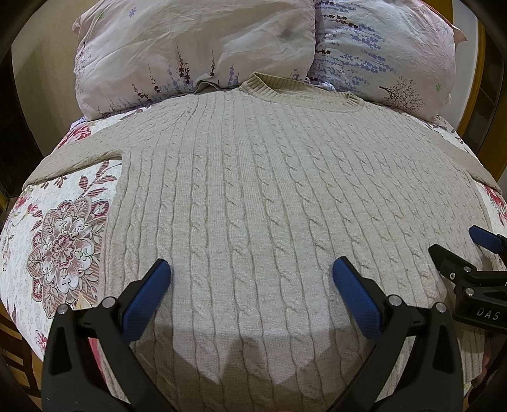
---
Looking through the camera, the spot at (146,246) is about 12 cm away.
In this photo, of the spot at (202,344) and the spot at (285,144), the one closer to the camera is the spot at (202,344).
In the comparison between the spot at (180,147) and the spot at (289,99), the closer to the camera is the spot at (180,147).
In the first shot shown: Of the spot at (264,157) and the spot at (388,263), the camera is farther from the spot at (264,157).
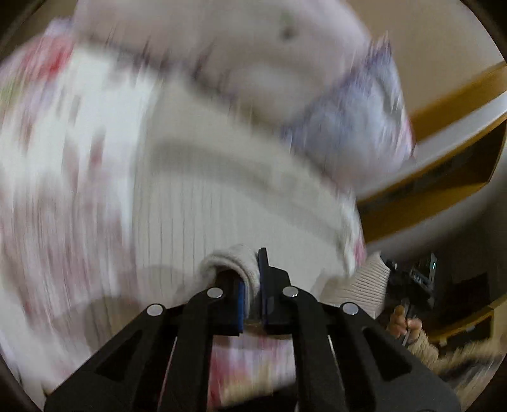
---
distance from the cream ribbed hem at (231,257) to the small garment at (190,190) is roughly 14 cm
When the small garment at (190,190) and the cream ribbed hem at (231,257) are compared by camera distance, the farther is the small garment.
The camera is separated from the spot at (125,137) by 18 cm.
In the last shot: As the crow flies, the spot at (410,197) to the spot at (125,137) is 219 cm.
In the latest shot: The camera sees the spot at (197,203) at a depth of 22 cm.
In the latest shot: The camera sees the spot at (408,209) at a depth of 147 cm.
